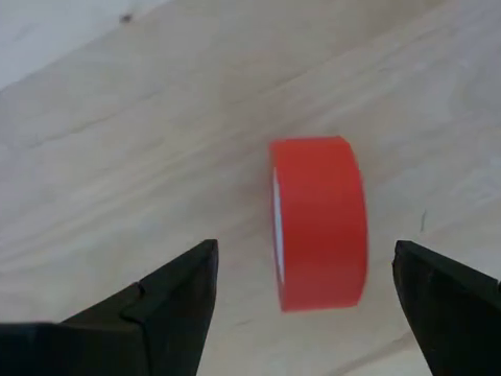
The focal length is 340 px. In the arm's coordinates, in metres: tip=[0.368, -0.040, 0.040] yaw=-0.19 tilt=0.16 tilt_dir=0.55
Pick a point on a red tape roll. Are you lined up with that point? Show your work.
Red tape roll: pixel (318, 221)
Where the gripper would land: (303, 250)
Error right in the image ~ 0.001 m
Error up in the image ~ 0.014 m
Image right, in the arm's axes = (cos(yaw), sin(yaw)) = (cos(-0.19), sin(-0.19)) = (0.982, -0.189)
Image up, in the arm's axes = (-sin(yaw), cos(yaw)) = (0.189, 0.982)
Move = error right * image right + error up * image up = 0.001 * (0.982, -0.189) + 0.014 * (0.189, 0.982) = (0.004, 0.014) m
New position = tip + move = (0.368, -0.040) + (0.004, 0.014) = (0.372, -0.026) m
Distance to move = sqrt(0.004**2 + 0.014**2) = 0.015 m
Lined up (within 0.02 m)? 0.015 < 0.02, so yes
